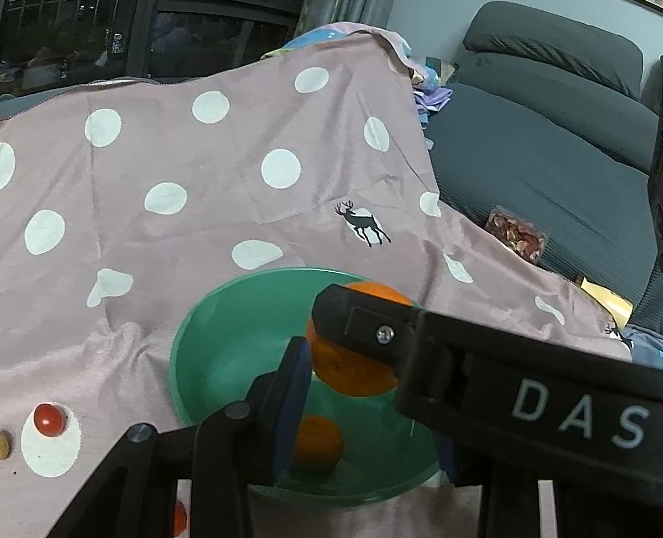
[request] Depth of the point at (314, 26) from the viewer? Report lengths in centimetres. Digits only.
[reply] 98.4
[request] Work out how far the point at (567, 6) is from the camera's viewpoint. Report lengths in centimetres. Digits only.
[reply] 66.0
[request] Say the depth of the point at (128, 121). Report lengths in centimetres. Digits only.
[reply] 44.7
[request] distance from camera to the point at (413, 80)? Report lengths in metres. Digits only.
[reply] 0.666
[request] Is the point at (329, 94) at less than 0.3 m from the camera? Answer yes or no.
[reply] No
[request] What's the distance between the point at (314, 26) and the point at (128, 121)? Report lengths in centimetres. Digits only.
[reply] 85.9
